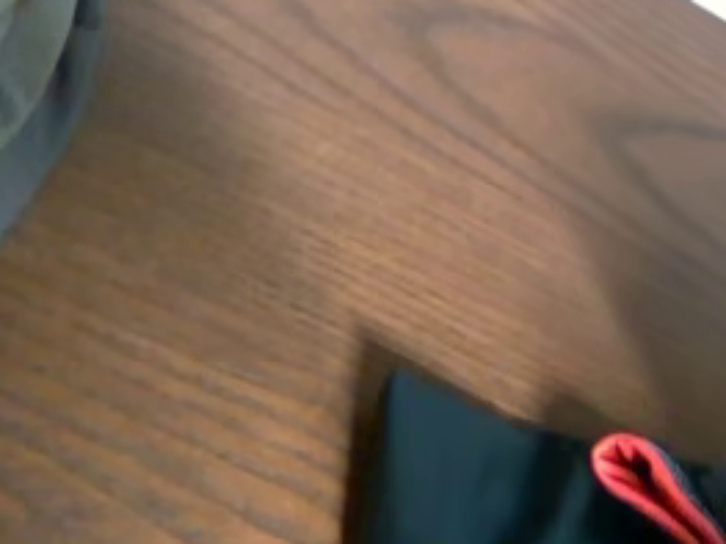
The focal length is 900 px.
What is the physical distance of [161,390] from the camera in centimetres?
30.4

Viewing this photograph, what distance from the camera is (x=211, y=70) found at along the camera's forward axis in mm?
353

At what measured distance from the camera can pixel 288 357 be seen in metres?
0.333

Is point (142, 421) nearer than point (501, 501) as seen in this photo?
Yes

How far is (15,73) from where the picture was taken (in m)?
0.248

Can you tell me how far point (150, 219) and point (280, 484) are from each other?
0.349 ft

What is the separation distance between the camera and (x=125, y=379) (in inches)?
11.76

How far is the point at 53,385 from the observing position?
28.5 cm

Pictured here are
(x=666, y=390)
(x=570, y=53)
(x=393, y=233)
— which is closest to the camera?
(x=393, y=233)

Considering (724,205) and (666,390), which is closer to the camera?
(666,390)

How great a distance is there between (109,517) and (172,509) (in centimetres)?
2.2

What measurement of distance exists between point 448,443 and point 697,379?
0.146 meters

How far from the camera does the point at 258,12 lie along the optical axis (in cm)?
37.3

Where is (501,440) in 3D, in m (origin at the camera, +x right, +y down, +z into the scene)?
(0.052, 0.067, 0.364)

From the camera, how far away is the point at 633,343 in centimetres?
42.2

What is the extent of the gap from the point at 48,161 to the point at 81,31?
0.152 feet

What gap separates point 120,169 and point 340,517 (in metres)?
0.150

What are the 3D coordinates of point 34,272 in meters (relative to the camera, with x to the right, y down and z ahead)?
(-0.112, 0.000, 0.293)

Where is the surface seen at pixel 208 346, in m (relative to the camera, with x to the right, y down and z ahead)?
(-0.056, 0.027, 0.318)

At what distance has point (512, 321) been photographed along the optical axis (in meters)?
0.391

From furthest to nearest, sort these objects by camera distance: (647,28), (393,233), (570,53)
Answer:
(647,28) > (570,53) > (393,233)

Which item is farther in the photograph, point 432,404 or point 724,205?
point 724,205

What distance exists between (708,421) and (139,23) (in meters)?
0.304
